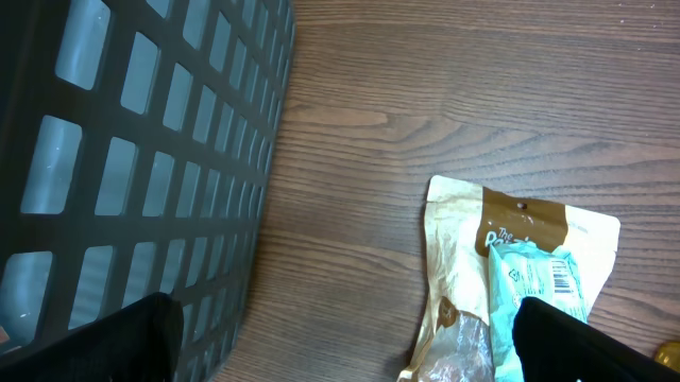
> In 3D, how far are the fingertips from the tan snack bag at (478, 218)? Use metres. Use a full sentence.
The gap between the jaw tips and the tan snack bag at (478, 218) is about 0.209m.
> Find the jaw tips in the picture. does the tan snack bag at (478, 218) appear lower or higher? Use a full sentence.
The tan snack bag at (478, 218) is higher in the picture.
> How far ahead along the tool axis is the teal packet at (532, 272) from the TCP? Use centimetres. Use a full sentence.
Depth-wise, along the approach, the teal packet at (532, 272) lies in front of the fingers by 12.5cm.
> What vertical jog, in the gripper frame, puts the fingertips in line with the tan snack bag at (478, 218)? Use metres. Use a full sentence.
The up/down offset of the tan snack bag at (478, 218) from the tool axis, in the gripper frame, is 0.066m down.
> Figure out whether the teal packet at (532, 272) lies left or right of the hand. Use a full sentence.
For alignment with the teal packet at (532, 272), the direction of travel is right.
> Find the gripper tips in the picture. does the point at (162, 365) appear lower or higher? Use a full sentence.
In the picture, the point at (162, 365) appears lower than the gripper tips.
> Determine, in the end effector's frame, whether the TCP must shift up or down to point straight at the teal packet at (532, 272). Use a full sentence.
In the gripper's own frame, the vertical direction toward the teal packet at (532, 272) is down.
